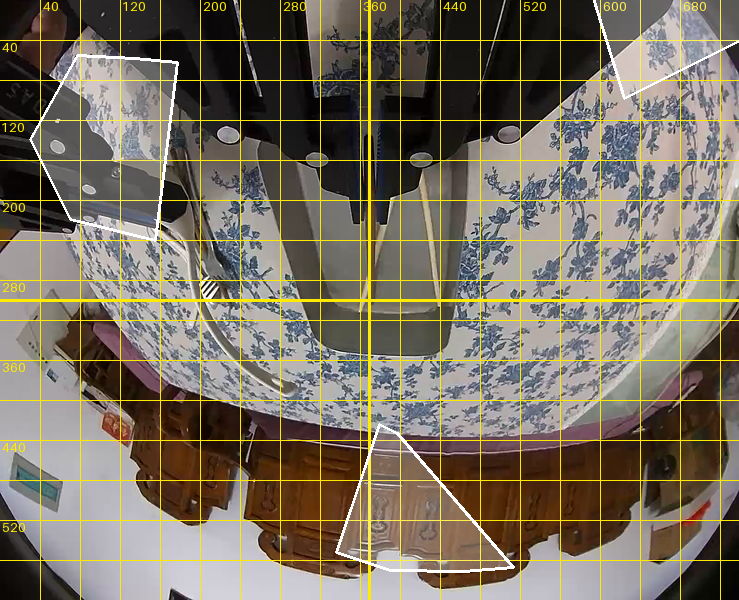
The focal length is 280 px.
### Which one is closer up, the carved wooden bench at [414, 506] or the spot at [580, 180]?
the spot at [580, 180]

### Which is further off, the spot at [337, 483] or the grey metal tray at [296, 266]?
the spot at [337, 483]

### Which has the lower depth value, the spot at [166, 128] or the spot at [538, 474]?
the spot at [166, 128]

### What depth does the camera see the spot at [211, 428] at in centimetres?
around 75.2 cm

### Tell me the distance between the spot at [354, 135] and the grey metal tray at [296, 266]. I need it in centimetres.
around 15.7 cm

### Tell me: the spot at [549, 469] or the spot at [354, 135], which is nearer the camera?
the spot at [354, 135]

